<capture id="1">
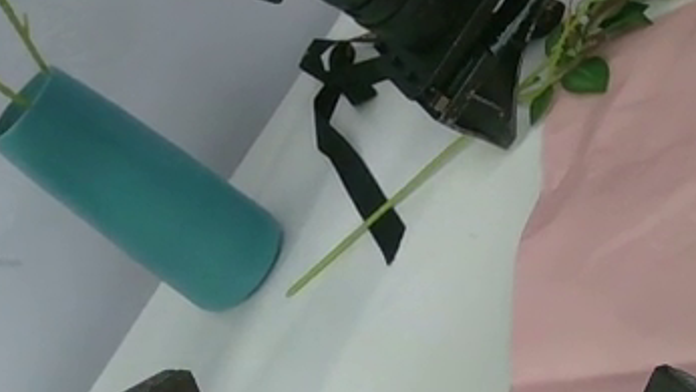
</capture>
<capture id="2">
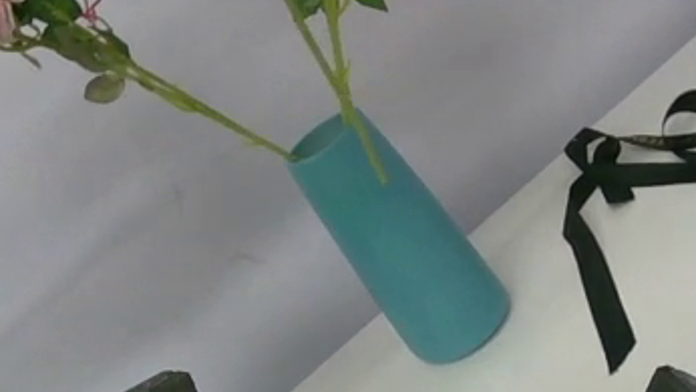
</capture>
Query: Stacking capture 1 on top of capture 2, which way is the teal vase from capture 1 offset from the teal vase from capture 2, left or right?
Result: left
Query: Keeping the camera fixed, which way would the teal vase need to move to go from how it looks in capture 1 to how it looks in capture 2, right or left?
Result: right
